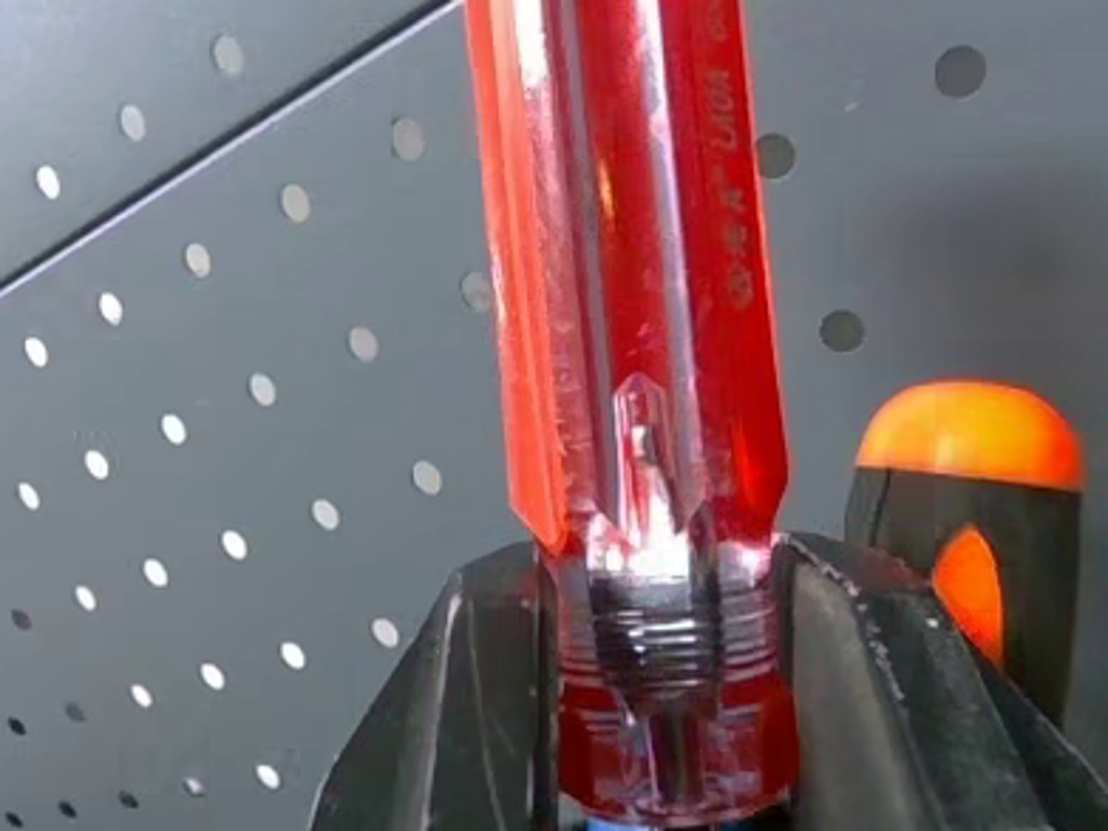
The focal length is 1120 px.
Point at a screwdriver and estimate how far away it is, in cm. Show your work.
Location: (644, 441)
Endpoints: (508, 443), (779, 419)
Size in pixels = sqrt((779 - 508)^2 + (443 - 419)^2) = 272 px
Real size ≈ 2.3 cm
Distance = focal length * real size / size in pixels = 1120 * 2.3 / 272 = 9.5 cm
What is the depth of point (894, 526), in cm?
10.5
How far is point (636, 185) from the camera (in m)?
0.085
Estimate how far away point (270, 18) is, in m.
0.165
